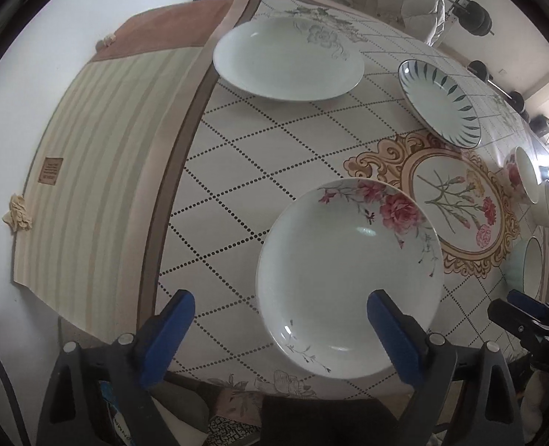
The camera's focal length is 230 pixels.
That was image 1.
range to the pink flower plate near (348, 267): 227 millimetres
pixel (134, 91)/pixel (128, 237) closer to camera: pixel (128, 237)
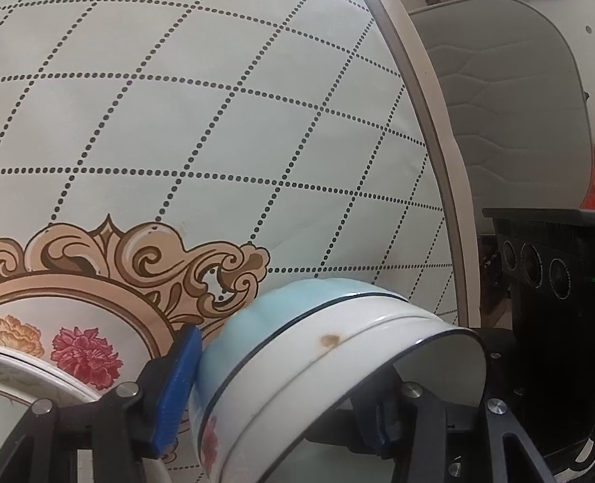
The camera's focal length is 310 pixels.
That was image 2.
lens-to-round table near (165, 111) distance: 153 millimetres
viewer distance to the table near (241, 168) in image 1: 247 millimetres
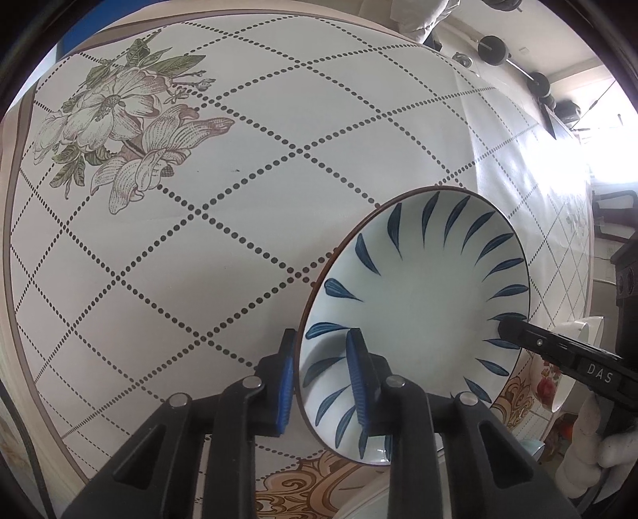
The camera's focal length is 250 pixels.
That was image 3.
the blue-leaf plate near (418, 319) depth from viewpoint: 149 millimetres
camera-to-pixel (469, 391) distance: 156 millimetres
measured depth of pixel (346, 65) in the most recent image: 122 millimetres
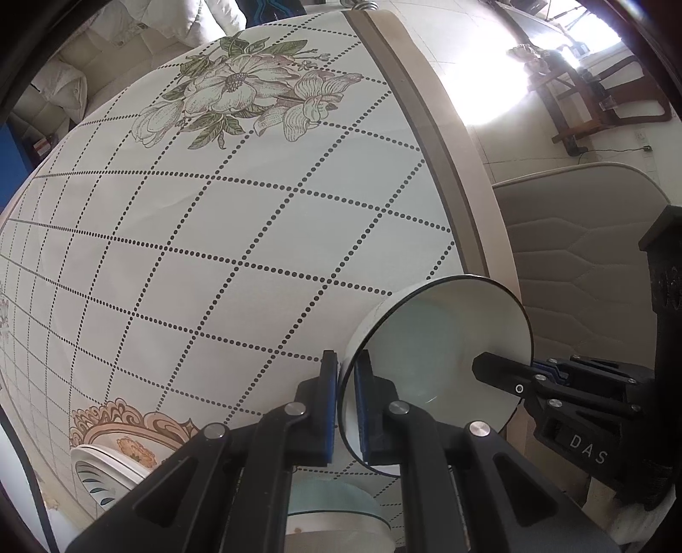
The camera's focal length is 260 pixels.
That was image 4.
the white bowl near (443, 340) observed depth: 159 millimetres
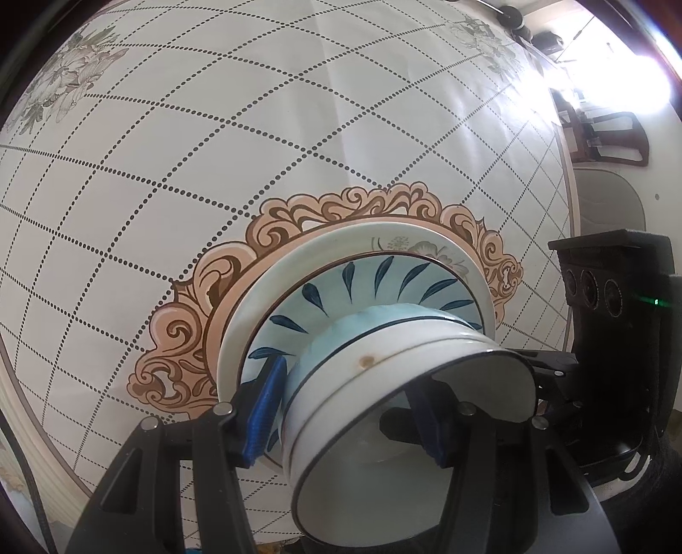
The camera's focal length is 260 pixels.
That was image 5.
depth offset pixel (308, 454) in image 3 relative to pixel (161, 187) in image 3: 34 millimetres
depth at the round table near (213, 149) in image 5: 142 millimetres
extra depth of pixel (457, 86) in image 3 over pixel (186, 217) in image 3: 31 millimetres
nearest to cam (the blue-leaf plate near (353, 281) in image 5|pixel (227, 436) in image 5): pixel (227, 436) in image 5
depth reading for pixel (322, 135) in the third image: 124 millimetres
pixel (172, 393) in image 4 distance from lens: 174 millimetres
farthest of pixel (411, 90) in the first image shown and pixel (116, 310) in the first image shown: pixel (411, 90) in the first image shown
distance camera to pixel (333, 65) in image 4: 160 millimetres
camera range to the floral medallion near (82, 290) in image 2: 143 millimetres
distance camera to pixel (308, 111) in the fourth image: 164 millimetres
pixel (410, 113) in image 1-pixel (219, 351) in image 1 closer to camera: pixel (219, 351) in image 1
